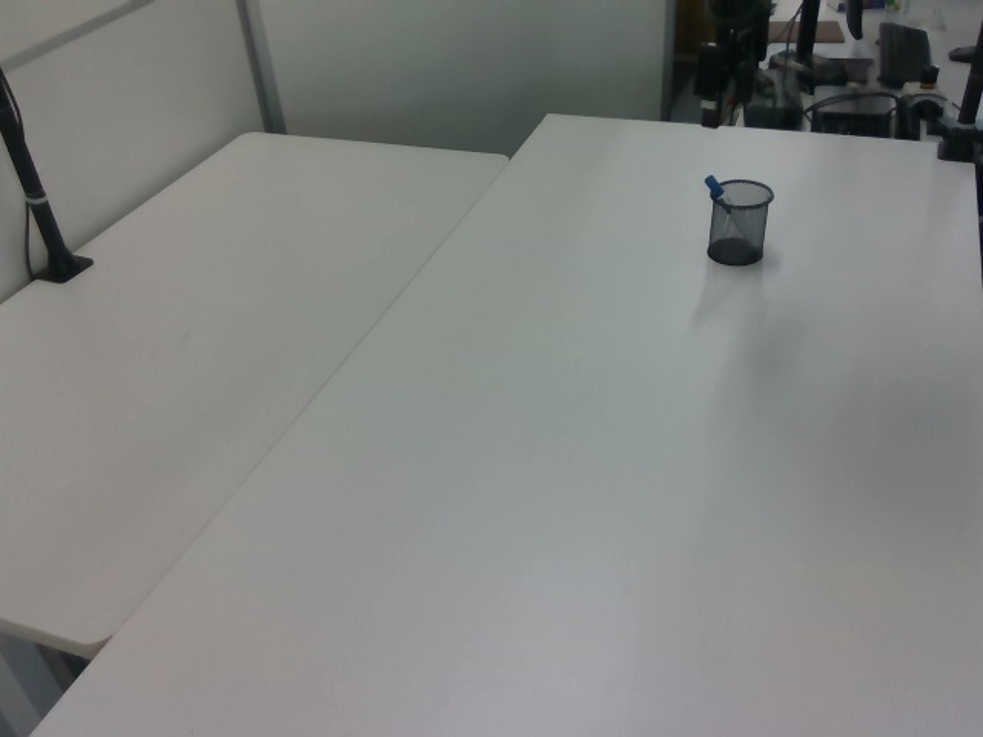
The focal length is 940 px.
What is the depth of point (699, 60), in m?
1.065
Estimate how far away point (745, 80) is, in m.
1.165
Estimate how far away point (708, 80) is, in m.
1.098
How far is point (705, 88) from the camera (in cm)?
107.8
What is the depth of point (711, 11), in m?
1.065
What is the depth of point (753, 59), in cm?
112.8
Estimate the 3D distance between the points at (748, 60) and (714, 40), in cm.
8.3
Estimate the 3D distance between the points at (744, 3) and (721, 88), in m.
0.093
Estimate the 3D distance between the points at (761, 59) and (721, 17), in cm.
12.5
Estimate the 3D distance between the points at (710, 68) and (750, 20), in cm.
6.7
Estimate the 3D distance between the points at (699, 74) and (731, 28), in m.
0.060
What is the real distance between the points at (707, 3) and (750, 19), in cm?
5.4
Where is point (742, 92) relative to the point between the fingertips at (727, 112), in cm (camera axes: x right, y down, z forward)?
2.4, -3.1, 2.1
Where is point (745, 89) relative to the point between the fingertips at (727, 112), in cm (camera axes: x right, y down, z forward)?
2.7, -3.3, 1.6
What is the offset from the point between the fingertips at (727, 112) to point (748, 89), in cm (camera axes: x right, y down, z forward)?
3.0, -3.2, 1.4
